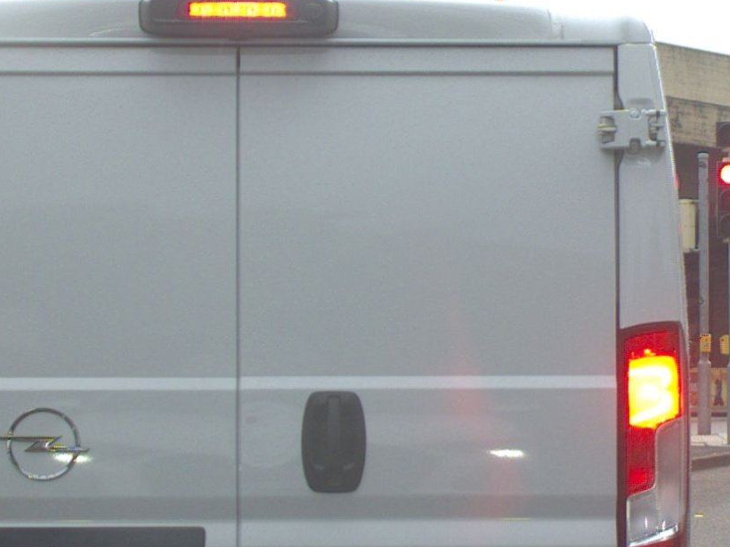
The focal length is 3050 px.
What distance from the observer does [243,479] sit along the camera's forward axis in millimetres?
6672

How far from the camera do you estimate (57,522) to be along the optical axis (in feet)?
21.9

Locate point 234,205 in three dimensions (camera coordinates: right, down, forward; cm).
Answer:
(-29, -15, 673)

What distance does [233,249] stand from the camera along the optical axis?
672 centimetres

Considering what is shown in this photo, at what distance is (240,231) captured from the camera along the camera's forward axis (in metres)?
6.70

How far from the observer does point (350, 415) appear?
6.69 m

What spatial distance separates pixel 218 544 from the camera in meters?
6.68

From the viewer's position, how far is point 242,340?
6.68 metres

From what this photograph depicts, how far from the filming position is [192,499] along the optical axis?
22.0ft

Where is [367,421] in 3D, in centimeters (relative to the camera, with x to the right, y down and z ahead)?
(0, 32, 664)

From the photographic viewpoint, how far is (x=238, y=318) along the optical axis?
668cm

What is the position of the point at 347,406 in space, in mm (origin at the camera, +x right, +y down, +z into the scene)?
(-37, 288, 6679)
